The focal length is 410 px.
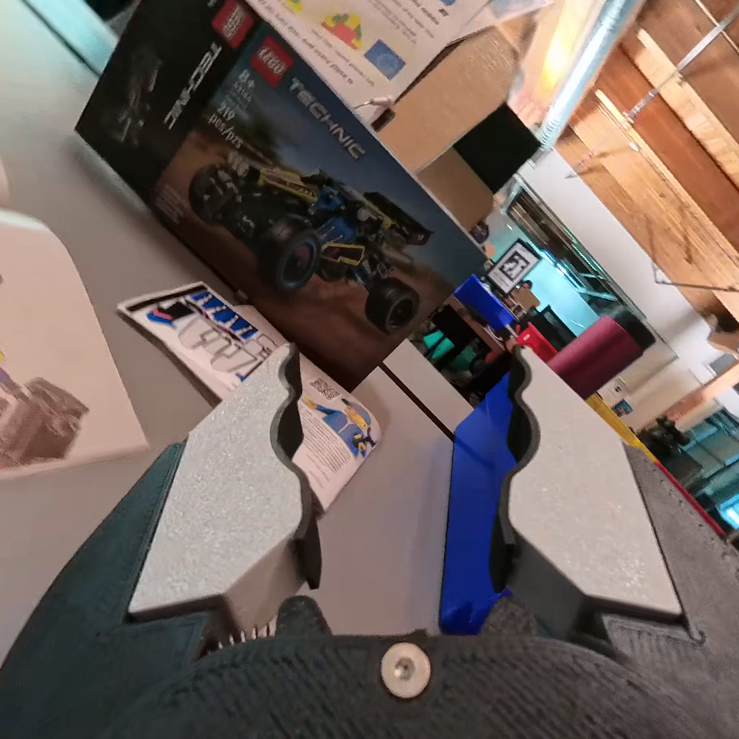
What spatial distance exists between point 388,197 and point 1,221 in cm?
18.7

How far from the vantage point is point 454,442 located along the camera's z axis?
0.42m

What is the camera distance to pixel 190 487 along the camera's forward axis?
81 mm

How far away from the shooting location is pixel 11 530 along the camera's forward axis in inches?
4.64

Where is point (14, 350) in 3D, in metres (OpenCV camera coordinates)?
(-0.112, -0.006, 0.144)

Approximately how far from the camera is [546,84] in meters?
4.73

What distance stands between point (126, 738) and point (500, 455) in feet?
0.90

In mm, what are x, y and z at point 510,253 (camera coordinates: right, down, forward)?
(888, -715, 2510)

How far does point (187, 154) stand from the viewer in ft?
0.93

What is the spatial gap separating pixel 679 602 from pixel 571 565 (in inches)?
0.59

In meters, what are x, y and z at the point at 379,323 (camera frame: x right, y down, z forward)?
(0.010, -0.032, 0.291)

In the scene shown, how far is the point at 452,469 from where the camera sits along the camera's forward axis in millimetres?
367

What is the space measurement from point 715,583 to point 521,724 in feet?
0.13

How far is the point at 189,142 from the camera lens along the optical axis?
283 millimetres

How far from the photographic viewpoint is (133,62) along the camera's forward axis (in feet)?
0.92

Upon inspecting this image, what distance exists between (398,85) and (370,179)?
0.553ft

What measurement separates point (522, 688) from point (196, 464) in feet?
0.22

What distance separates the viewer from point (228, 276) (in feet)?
0.99
